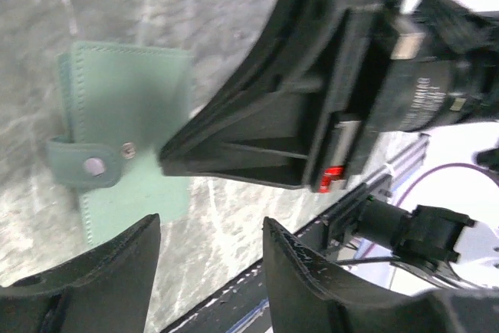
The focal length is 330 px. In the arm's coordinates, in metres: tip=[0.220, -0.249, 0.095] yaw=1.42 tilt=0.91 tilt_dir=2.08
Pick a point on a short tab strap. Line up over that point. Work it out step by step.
Short tab strap: at (78, 163)
Going straight down, the gripper lands at: (142, 187)
Error right in the image ≈ -0.035 m
Error up in the image ≈ 0.024 m
Image right, in the arm's axes = (cos(yaw), sin(yaw)) = (cos(1.42), sin(1.42)) = (0.150, 0.989)
Image up, in the arm's axes = (-sin(yaw), cos(yaw)) = (-0.989, 0.150)
Move = error right * image right + error up * image up = -0.035 * (0.150, 0.989) + 0.024 * (-0.989, 0.150) = (-0.029, -0.031) m
Goal = tip + move = (0.220, -0.249) + (-0.029, -0.031) = (0.191, -0.280) m
Distance to move = sqrt((-0.029)^2 + (-0.031)^2) = 0.042 m
Lined up before the move (within 0.02 m)? 0.042 >= 0.02, so no
